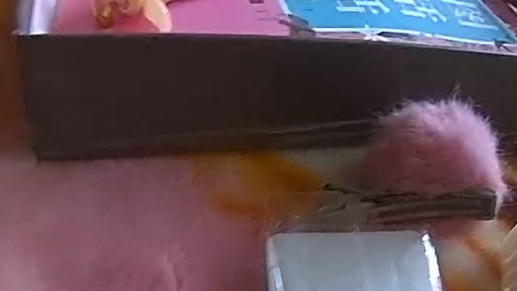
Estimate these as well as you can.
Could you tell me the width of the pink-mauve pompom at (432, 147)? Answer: 3.2cm
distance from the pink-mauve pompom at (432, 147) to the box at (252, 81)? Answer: 4.9cm
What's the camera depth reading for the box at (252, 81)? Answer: 14.4cm
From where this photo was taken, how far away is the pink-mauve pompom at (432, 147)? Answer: 13.3cm
